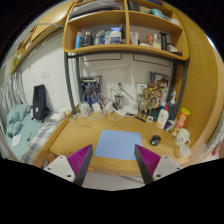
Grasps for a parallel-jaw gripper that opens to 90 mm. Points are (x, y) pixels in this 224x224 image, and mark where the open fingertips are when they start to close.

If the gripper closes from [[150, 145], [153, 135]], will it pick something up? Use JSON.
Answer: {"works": true}

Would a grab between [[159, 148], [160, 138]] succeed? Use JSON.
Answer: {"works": false, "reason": "slips"}

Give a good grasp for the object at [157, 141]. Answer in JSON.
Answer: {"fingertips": [[150, 138], [160, 144]]}

